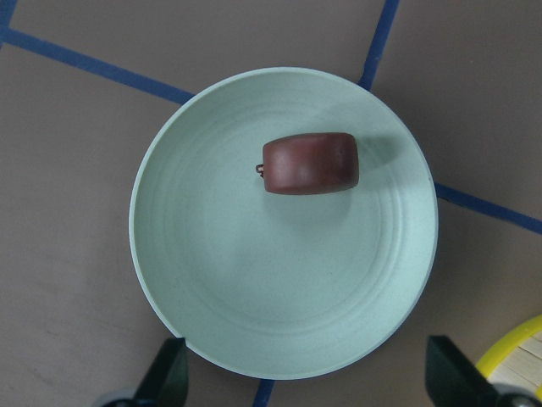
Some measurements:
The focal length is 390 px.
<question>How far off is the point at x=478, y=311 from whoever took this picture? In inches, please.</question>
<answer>Approximately 11.5 inches.</answer>
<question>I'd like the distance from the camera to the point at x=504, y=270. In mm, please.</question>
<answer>Approximately 294 millimeters.</answer>
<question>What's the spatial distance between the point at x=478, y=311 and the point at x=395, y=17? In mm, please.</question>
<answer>Approximately 224 millimeters.</answer>
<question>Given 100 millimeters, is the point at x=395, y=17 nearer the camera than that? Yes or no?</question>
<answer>No.</answer>
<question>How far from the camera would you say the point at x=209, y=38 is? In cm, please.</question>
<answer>Approximately 26.5 centimeters.</answer>
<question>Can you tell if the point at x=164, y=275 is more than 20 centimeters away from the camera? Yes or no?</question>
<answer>Yes.</answer>
